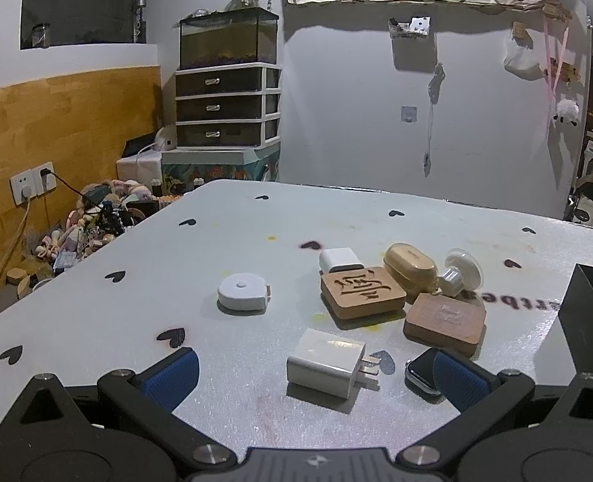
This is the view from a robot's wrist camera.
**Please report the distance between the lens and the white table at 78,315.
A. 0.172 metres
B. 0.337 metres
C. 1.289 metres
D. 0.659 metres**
B. 0.337 metres

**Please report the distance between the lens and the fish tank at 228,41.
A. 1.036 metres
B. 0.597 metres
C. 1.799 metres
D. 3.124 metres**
A. 1.036 metres

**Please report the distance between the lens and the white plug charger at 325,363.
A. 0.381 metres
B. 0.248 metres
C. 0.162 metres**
B. 0.248 metres

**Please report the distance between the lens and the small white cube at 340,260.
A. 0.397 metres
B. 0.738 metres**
A. 0.397 metres

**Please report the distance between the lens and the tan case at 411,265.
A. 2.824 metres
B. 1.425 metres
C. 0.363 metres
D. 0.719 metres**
C. 0.363 metres

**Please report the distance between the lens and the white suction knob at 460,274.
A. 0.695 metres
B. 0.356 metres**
B. 0.356 metres

